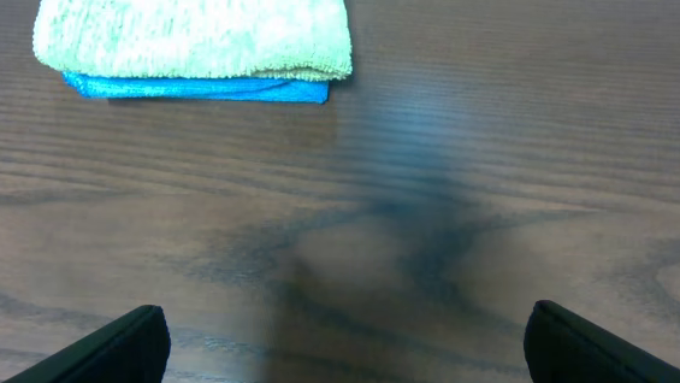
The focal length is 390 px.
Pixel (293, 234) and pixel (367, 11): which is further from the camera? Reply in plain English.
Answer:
Pixel (367, 11) lies farther out.
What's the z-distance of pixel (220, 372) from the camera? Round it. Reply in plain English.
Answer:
Approximately 0.18 m.
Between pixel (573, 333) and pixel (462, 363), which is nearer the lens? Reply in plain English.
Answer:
That's pixel (573, 333).
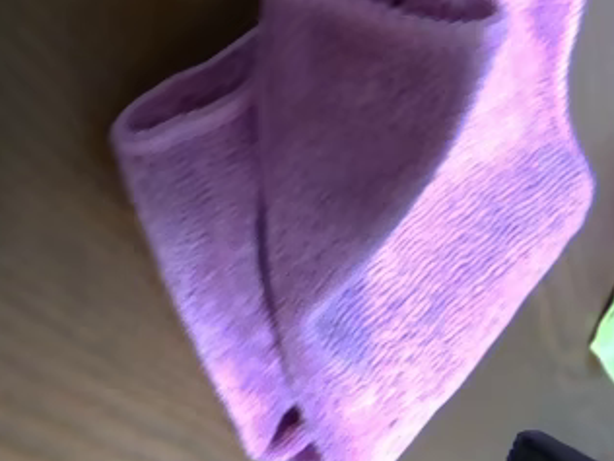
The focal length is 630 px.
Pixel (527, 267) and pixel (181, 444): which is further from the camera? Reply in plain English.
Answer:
Pixel (527, 267) lies farther out.
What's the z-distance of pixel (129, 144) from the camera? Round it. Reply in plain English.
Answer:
Approximately 0.12 m.
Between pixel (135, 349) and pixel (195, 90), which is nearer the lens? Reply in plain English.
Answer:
That's pixel (195, 90).
